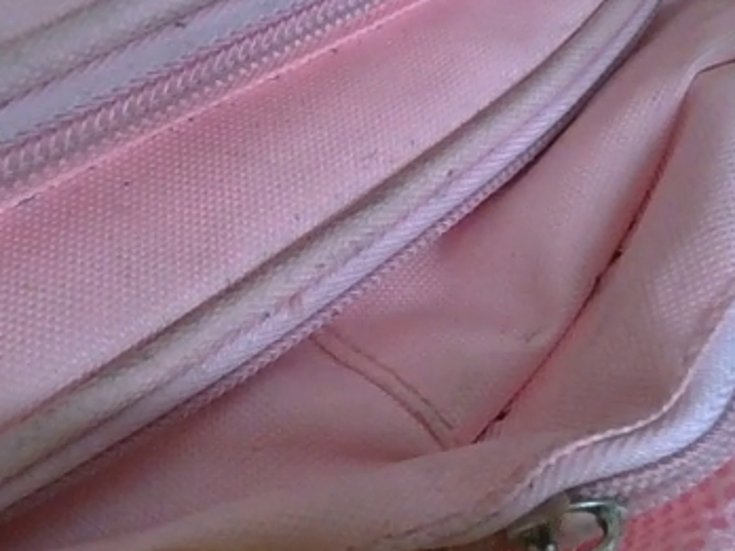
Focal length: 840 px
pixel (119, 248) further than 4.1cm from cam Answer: Yes
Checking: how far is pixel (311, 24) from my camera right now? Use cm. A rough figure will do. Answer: ~10cm
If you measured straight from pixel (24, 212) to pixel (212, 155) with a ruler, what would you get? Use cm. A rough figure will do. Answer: ~2cm
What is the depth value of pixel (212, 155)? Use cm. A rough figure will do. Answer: ~10cm
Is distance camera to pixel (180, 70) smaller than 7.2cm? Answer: No
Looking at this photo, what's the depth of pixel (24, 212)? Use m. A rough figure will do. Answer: ~0.09m
